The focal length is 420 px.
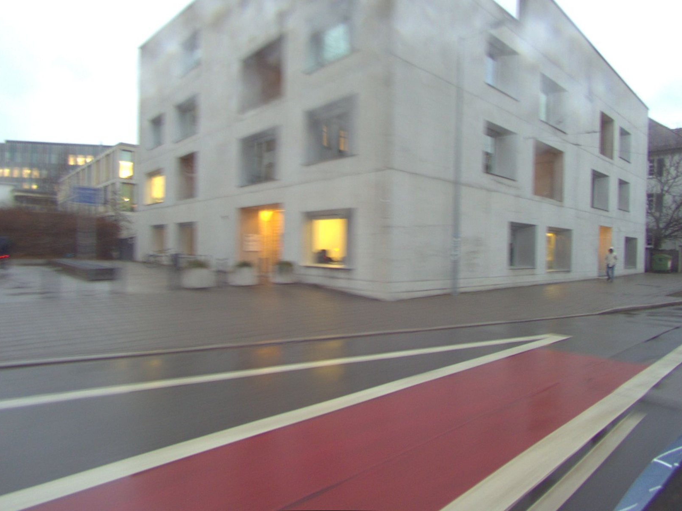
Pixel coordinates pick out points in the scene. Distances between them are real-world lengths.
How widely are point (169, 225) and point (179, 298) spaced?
16.3 metres

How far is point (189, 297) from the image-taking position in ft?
36.0

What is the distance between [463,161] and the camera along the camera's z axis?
598 inches

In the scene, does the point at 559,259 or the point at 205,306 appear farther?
the point at 559,259

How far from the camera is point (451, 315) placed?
10.7 m

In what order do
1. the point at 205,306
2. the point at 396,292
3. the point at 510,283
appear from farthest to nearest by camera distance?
the point at 510,283, the point at 396,292, the point at 205,306

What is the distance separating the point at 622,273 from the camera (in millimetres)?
28251

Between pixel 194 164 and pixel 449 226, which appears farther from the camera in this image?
pixel 194 164

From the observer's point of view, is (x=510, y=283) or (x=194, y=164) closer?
(x=510, y=283)

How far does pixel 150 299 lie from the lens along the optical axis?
1043 cm

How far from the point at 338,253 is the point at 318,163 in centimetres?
450

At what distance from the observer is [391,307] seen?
37.1 feet

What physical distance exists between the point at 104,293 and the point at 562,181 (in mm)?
21001

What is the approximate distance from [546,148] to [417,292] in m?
13.0

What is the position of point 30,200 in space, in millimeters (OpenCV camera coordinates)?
(-18495, -3140, 24546)

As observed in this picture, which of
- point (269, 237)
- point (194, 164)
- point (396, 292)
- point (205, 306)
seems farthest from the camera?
point (194, 164)

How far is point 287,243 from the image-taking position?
1631 cm

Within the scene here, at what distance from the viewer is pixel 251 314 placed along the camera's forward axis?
31.0ft

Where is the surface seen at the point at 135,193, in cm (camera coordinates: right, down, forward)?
(-1477, -425, 2989)

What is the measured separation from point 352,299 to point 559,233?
15.1 metres

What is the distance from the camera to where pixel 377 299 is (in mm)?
12514

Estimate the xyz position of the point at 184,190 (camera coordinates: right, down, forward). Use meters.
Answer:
(-9.33, -3.72, 24.82)

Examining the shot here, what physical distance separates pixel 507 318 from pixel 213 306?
730cm
